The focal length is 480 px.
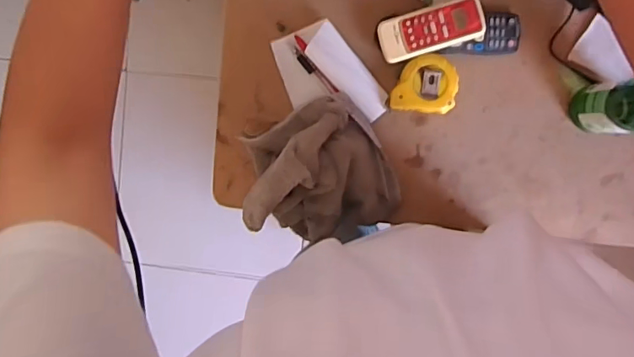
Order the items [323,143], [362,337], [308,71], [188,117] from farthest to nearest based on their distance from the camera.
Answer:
[188,117], [308,71], [323,143], [362,337]

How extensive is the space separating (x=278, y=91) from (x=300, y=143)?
4.55 inches

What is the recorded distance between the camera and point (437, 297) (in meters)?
0.29

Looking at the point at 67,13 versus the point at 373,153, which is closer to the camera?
the point at 67,13

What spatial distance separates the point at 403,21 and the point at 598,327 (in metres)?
0.47

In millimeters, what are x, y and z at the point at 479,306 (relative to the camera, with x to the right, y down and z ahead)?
(94, 74, 279)

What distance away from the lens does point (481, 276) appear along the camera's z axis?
1.019ft

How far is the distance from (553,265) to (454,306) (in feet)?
0.29

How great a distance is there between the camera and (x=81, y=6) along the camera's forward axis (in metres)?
0.32

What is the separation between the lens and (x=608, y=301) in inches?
10.86

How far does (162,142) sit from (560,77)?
4.273 ft

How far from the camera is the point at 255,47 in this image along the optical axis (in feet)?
2.21

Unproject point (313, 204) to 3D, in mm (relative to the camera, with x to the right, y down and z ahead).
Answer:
(-5, 34, 640)

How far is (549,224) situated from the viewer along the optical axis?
0.68 m

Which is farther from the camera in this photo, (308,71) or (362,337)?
(308,71)

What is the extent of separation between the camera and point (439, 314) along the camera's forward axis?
10.92 inches

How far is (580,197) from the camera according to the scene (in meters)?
0.67

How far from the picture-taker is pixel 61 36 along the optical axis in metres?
0.32

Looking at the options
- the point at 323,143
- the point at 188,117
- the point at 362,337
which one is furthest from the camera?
the point at 188,117

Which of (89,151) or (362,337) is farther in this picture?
(89,151)

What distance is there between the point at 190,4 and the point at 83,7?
1.27m

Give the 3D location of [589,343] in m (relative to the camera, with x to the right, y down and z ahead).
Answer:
(0.136, 0.083, 0.241)

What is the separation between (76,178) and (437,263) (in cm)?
25.1
